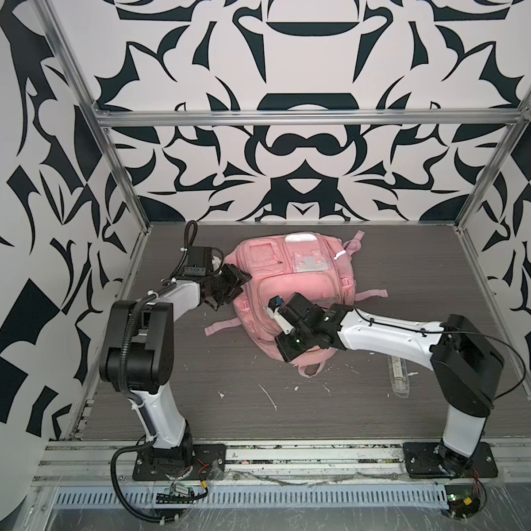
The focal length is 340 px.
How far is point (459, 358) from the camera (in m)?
0.47
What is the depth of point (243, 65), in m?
0.87
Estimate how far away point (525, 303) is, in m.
0.96
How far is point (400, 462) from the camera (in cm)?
76.7
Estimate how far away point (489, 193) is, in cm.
113.9
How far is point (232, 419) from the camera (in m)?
0.82
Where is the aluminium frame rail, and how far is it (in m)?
(69, 463), 0.766 m
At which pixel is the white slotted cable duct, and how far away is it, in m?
(142, 498), 0.713 m
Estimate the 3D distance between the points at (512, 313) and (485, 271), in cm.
19.1
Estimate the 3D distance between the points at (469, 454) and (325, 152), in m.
0.86
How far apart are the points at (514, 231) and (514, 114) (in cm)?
33.4
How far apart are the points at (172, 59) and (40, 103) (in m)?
0.32
